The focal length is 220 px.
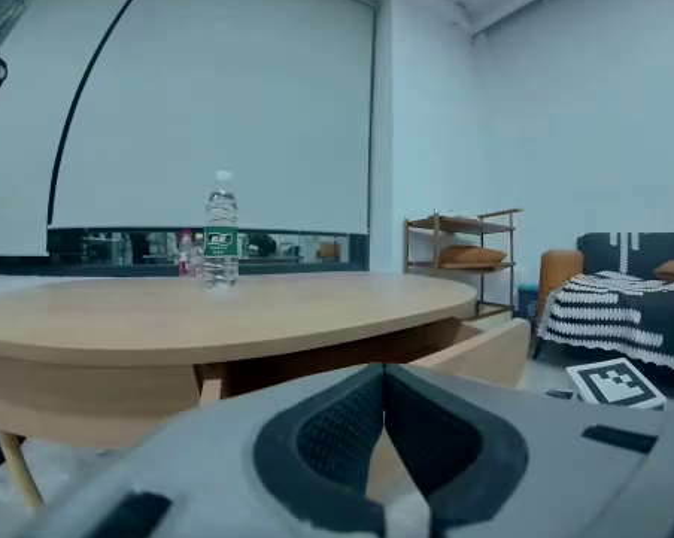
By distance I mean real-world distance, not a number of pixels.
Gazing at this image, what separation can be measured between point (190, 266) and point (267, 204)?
1.538 ft

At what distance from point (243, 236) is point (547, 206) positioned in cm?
202.2

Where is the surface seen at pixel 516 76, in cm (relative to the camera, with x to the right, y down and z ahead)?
(141.5, -163.0, 111.2)

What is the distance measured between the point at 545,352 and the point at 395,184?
1281mm

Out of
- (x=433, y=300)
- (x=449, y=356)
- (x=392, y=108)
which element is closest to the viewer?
(x=449, y=356)

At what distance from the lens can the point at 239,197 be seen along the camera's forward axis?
1079 millimetres

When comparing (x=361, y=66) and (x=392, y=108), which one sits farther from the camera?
(x=361, y=66)

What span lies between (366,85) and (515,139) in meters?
1.238

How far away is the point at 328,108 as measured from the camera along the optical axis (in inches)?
46.79

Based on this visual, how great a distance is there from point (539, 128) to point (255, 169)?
6.460 feet

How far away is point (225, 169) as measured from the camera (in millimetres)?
1040

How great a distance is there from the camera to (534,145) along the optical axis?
112.9cm

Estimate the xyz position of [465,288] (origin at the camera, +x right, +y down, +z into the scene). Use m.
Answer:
(0.258, 0.042, 0.406)

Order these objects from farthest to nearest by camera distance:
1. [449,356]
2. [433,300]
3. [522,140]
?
[522,140]
[433,300]
[449,356]

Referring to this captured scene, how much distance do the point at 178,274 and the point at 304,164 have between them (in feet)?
2.882

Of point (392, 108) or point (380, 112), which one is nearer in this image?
point (392, 108)

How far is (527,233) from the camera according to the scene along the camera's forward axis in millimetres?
1279

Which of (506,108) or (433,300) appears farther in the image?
(506,108)

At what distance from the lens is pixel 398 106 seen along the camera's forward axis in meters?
1.111

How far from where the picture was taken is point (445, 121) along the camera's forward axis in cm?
124.7

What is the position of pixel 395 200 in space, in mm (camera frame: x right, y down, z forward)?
(311, -374, 1150)

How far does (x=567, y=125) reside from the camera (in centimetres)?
87.4

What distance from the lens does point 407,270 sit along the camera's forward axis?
116.5 centimetres
